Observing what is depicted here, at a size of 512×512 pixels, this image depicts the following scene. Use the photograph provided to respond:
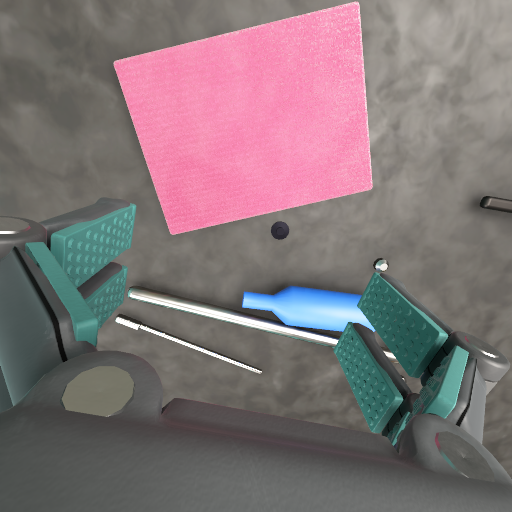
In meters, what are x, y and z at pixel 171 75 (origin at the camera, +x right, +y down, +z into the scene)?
(-0.102, -0.219, 0.318)

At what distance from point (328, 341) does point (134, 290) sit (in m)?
0.321

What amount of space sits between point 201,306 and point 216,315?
0.027m

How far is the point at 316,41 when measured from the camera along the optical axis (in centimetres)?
31.4

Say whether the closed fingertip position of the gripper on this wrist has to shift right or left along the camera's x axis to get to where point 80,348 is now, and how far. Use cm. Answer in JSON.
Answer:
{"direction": "left", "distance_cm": 2.6}

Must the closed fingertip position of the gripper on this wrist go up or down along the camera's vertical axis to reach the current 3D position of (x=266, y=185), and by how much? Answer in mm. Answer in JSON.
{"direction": "up", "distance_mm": 113}

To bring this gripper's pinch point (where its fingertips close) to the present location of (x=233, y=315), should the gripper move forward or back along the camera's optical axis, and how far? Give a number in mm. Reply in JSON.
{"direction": "forward", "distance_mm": 289}

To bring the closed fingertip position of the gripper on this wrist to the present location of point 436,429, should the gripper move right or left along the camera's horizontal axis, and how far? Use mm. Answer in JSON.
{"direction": "right", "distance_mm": 36}

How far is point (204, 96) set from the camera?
32.7cm

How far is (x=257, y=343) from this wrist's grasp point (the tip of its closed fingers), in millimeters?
358

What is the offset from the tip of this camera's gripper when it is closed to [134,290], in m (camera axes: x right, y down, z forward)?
(-0.179, 0.037, 0.268)

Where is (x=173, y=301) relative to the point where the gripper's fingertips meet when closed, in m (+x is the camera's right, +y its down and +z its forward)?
(-0.123, 0.055, 0.275)

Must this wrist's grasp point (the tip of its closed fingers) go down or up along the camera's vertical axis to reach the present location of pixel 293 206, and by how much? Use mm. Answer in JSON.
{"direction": "up", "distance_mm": 86}

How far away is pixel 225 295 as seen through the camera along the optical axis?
426 mm

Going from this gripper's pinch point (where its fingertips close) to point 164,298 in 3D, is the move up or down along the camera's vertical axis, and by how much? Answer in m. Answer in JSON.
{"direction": "down", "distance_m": 0.050}

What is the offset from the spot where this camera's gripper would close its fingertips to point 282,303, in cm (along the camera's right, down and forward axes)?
(4.3, 5.4, 25.4)

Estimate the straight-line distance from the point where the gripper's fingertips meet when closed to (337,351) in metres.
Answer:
0.061

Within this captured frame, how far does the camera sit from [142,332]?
1.445 ft

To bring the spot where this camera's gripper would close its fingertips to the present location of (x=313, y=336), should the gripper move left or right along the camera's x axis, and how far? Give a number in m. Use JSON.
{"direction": "right", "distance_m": 0.099}
